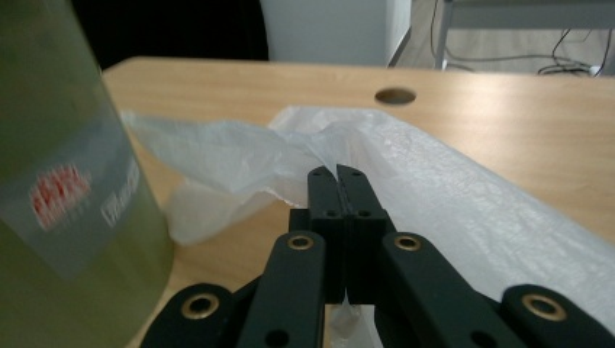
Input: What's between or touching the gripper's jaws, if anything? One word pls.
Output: Plastic
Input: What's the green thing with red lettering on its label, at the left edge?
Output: It's a green cylindrical container with a greyish label, seen only partly.
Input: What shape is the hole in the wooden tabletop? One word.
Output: Round
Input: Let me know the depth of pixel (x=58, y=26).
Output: 13.3 cm or so.
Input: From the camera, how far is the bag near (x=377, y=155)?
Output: About 26.9 cm from the camera.
